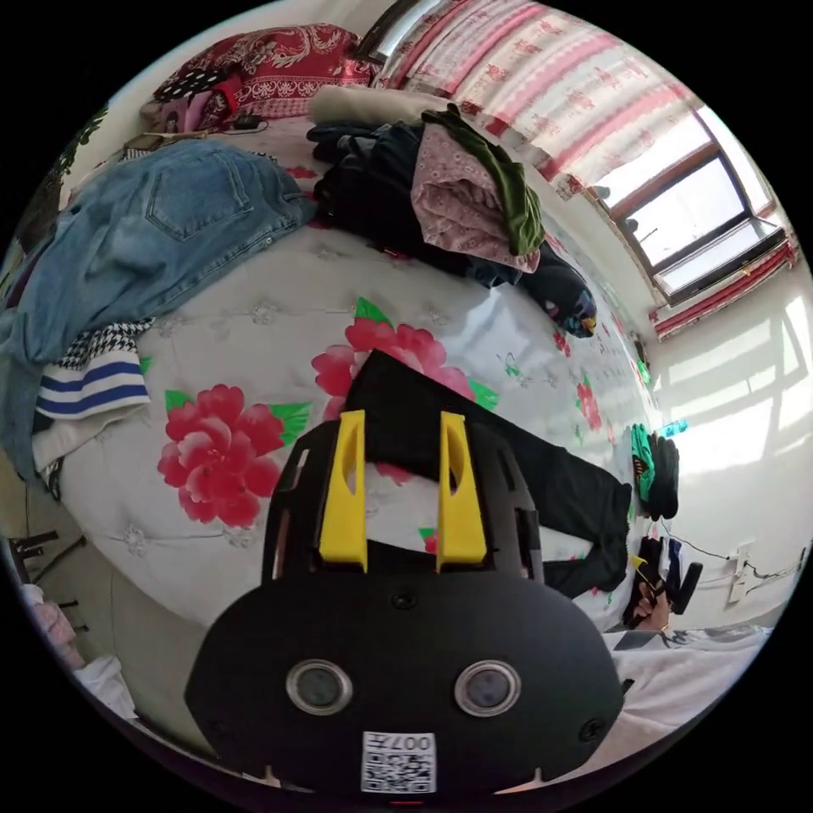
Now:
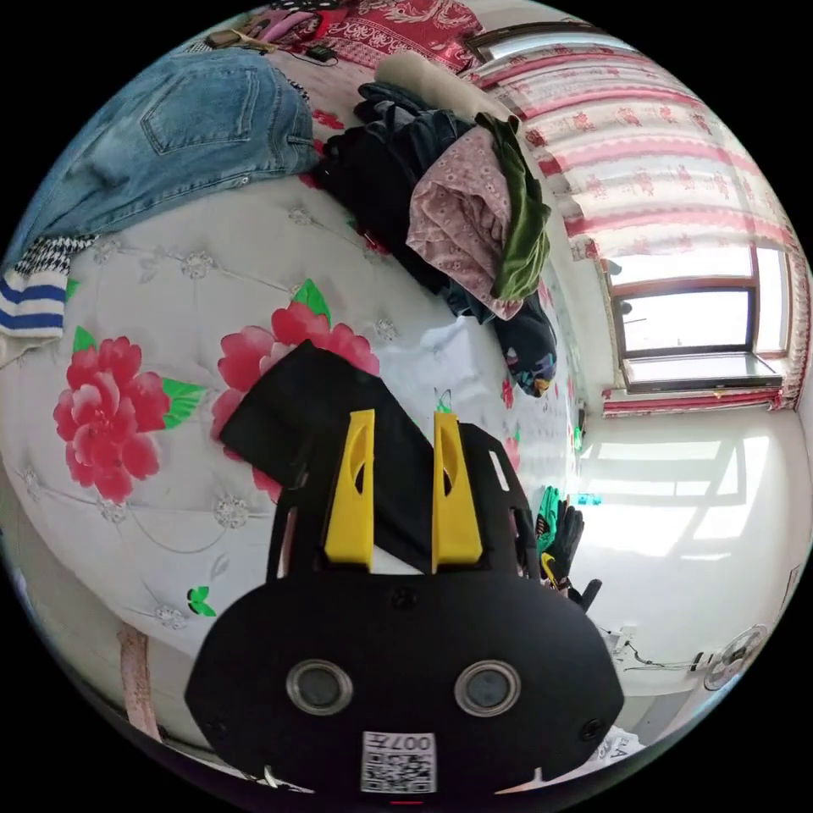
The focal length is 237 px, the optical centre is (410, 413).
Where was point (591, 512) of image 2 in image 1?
[681, 440]
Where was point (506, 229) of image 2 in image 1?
[497, 195]
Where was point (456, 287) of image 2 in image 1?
[478, 262]
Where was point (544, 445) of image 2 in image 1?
[615, 389]
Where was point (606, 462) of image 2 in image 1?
[679, 385]
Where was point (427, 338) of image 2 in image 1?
[472, 316]
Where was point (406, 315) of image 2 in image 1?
[448, 301]
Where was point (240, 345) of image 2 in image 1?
[328, 362]
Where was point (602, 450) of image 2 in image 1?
[671, 374]
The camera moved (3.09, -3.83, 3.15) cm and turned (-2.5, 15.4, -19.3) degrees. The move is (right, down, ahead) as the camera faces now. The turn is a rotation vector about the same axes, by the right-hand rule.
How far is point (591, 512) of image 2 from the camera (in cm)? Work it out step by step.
Match in image 1: (681, 440)
Lens distortion: too large to triangulate
Estimated depth ≈ 128.9 cm
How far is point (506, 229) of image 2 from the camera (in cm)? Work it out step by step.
Match in image 1: (497, 195)
Lens distortion: too large to triangulate
Estimated depth ≈ 20.2 cm
